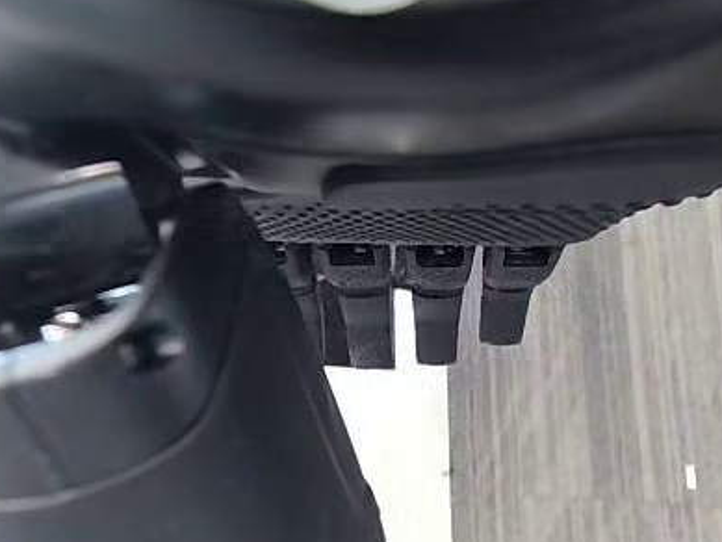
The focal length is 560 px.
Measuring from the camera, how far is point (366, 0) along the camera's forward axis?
49 mm

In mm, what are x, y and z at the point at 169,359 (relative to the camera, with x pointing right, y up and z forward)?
(-17, -8, 52)

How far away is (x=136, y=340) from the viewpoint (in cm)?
5.1

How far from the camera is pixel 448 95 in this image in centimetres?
5.4

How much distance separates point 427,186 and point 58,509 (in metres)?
0.049

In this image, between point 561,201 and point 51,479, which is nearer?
point 51,479

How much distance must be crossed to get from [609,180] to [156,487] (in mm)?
60

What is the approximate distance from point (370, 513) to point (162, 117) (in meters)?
0.058

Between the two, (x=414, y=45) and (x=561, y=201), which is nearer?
(x=414, y=45)

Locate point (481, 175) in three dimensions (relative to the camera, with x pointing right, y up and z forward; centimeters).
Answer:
(1.4, 1.1, 6.4)

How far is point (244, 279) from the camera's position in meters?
0.060

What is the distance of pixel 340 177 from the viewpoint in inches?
2.47

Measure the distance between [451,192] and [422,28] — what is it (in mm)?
22

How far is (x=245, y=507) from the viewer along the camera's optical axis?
0.059 metres

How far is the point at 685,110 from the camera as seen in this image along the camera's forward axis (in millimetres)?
55

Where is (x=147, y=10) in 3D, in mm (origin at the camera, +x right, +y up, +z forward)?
(-17, 21, 49)

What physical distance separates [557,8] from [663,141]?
0.022 metres

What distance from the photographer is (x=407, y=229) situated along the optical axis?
3.48 inches

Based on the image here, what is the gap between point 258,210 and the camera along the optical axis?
0.076m

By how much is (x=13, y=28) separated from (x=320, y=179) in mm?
29
